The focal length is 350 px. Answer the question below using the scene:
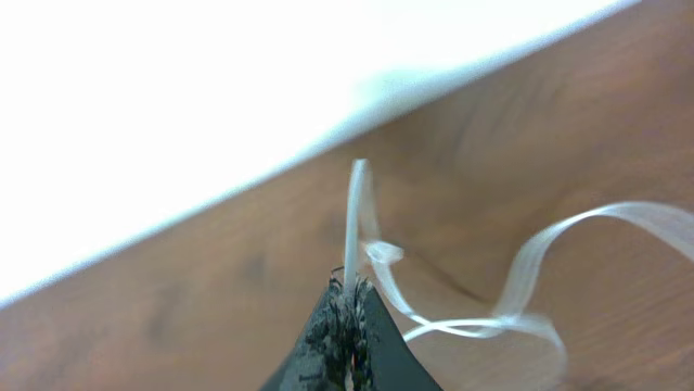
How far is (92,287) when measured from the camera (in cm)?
28.6

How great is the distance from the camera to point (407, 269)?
0.786ft

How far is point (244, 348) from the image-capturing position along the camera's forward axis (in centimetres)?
25.0

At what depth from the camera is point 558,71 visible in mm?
249

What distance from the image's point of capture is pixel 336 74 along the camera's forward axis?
0.877ft

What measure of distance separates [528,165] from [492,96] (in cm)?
5.7

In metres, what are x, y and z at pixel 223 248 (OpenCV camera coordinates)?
(-0.092, 0.042, 0.270)

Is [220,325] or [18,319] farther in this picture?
[18,319]

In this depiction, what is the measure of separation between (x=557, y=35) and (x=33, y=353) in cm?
47.8

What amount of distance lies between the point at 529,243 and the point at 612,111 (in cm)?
10.7

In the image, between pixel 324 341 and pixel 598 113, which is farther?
pixel 598 113

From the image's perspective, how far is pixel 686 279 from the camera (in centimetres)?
20.6

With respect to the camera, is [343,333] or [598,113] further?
[598,113]

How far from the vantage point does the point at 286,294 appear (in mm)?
252

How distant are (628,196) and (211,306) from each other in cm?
29.5

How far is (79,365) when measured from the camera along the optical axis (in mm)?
273

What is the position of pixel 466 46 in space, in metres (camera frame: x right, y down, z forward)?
(0.094, -0.113, 0.268)
